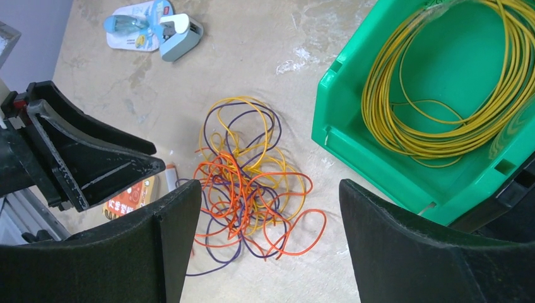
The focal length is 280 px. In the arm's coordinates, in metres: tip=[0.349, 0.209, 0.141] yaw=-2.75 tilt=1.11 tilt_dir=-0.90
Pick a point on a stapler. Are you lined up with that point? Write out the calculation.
Stapler: at (183, 28)
Where the gripper would land, going straight down: (338, 188)
Gap right in the picture ≈ -0.180 m
Gap up in the picture ≈ 0.202 m
Picture right, in the arm's axes = (cos(yaw), sin(yaw)) = (cos(-2.75), sin(-2.75)) = (-0.924, -0.382)
Picture up, in the arm's axes = (-sin(yaw), cos(yaw)) = (0.382, -0.924)
Move = gap right × picture right + gap up × picture up = -0.180 × (-0.924, -0.382) + 0.202 × (0.382, -0.924) = (0.243, -0.118) m
Target = tip + move = (0.349, 0.209) + (0.243, -0.118) = (0.592, 0.091) m
Length of the move = √(0.243² + (-0.118)²) = 0.270 m
Lined up (within 0.02 m)? 0.270 ≥ 0.02, so no
